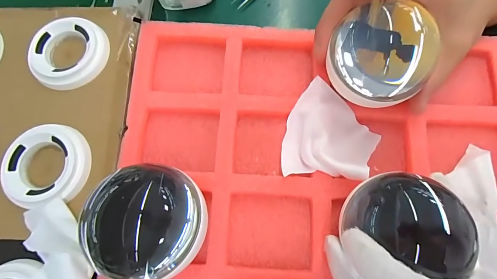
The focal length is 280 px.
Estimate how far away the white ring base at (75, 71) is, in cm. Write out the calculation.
Edge pixels: (27, 53), (110, 53)
True size: about 7.6 cm
Size in the image = 110 - 27 = 83 px
Distance from the camera = focal length * true size / size in the image = 280 * 7.6 / 83 = 25.6 cm
